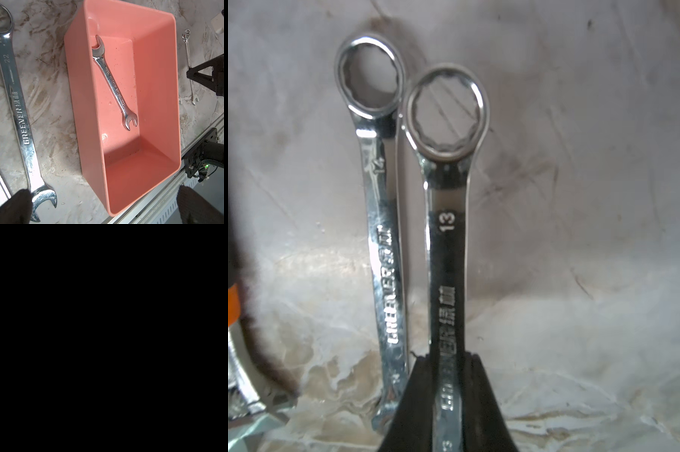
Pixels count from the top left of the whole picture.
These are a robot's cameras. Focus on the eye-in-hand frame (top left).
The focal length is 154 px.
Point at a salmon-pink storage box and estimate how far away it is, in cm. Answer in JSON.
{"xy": [156, 146], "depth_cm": 29.4}
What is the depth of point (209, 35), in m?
0.486
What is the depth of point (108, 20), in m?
0.199
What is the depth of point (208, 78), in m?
0.337
